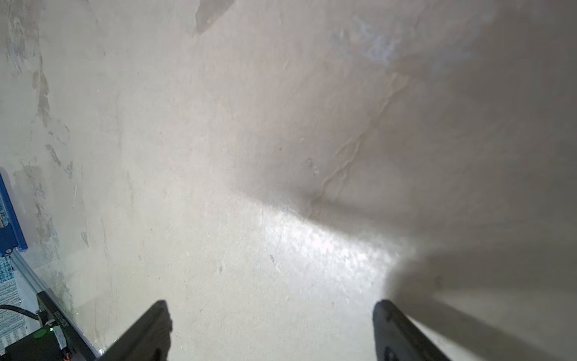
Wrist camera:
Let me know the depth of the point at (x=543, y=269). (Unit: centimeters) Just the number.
8.1
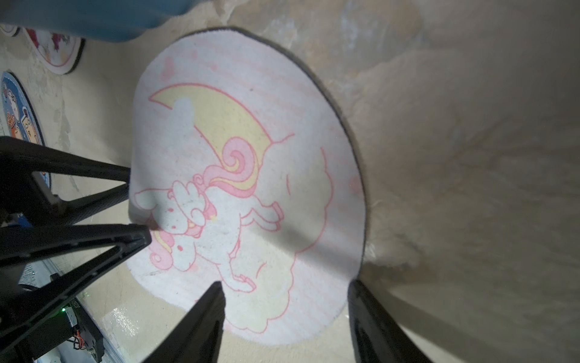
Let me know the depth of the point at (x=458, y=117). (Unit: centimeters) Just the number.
6.6
